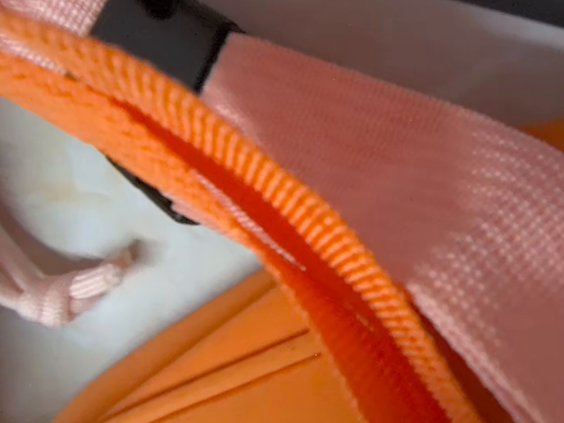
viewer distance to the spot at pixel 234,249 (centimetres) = 15.0
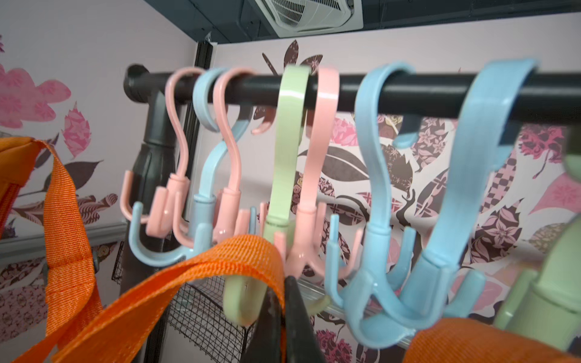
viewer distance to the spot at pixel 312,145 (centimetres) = 11.4
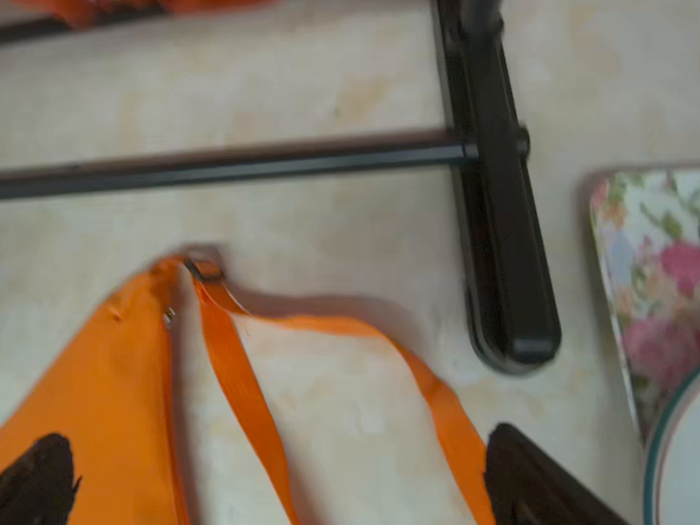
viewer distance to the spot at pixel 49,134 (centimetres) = 31.3
